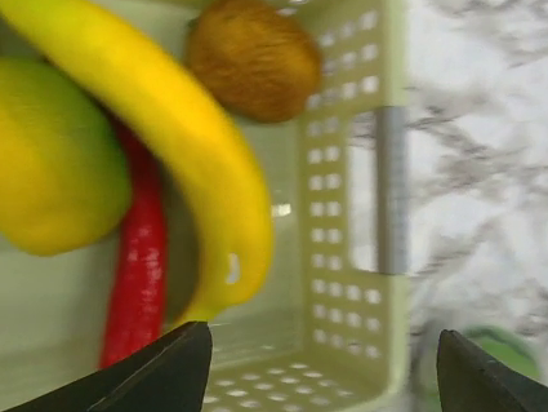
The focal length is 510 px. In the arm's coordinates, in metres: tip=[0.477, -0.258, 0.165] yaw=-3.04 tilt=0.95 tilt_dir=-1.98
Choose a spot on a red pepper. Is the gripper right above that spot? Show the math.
Red pepper: pixel (138, 295)
Where the gripper would land: (200, 303)
Error right in the picture ≈ -0.027 m
Error up in the picture ≈ 0.005 m
Picture right, in the arm's axes = (cos(yaw), sin(yaw)) = (cos(-3.04), sin(-3.04)) = (-0.995, -0.101)
Picture up, in the arm's axes = (-sin(yaw), cos(yaw)) = (0.101, -0.995)
Move = error right × picture right + error up × picture up = -0.027 × (-0.995, -0.101) + 0.005 × (0.101, -0.995) = (0.027, -0.002) m
Target = tip + move = (0.477, -0.258) + (0.027, -0.002) = (0.504, -0.260) m
Length of the move = √(0.027² + (-0.002)²) = 0.027 m
Lined up (within 0.02 m)? 0.027 ≥ 0.02, so no
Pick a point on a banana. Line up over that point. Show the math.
Banana: pixel (89, 43)
Where the gripper would land: (200, 303)
Error right in the picture ≈ -0.048 m
Error up in the picture ≈ 0.099 m
Picture right, in the arm's axes = (cos(yaw), sin(yaw)) = (cos(-3.04), sin(-3.04)) = (-0.995, -0.101)
Picture up, in the arm's axes = (-sin(yaw), cos(yaw)) = (0.101, -0.995)
Move = error right × picture right + error up × picture up = -0.048 × (-0.995, -0.101) + 0.099 × (0.101, -0.995) = (0.058, -0.094) m
Target = tip + move = (0.477, -0.258) + (0.058, -0.094) = (0.535, -0.352) m
Length of the move = √(0.058² + (-0.094)²) = 0.110 m
Lined up before the move (within 0.02 m)? 0.110 ≥ 0.02, so no
